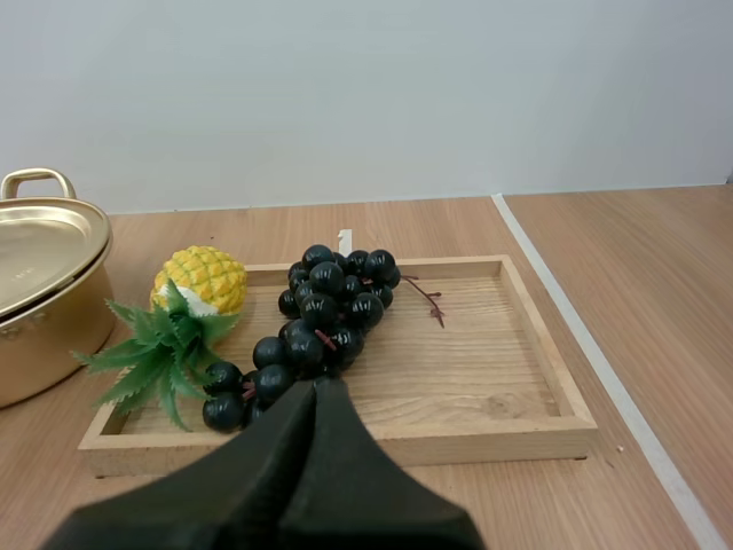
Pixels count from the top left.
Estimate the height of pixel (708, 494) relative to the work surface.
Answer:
0.0 centimetres
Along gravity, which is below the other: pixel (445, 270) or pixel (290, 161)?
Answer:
Pixel (445, 270)
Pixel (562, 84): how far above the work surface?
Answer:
11.4 centimetres
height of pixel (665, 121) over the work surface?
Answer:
7.4 centimetres
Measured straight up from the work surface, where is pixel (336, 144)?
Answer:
6.5 centimetres
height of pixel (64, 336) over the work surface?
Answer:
3.6 centimetres
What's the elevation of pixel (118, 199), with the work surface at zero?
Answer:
1.8 centimetres
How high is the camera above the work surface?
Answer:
21.8 centimetres
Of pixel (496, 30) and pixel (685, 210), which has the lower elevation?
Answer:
Pixel (685, 210)
